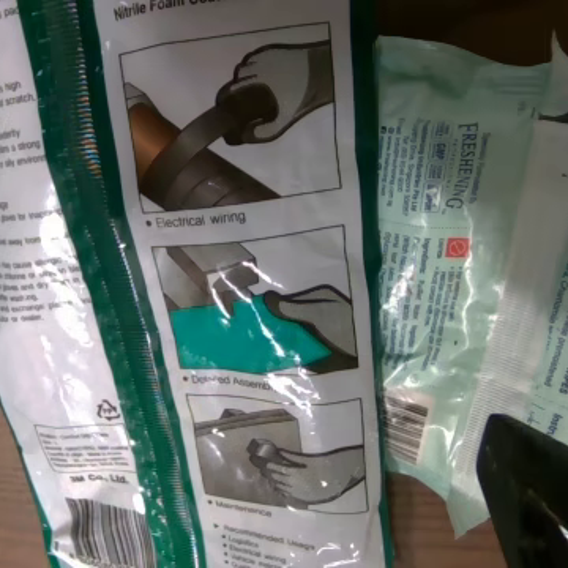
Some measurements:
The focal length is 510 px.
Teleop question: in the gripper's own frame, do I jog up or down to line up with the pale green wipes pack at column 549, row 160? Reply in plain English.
Shift up.

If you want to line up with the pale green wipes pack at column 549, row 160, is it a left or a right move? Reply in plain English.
My answer: right.

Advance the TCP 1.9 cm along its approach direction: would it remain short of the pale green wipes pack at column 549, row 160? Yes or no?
Yes.

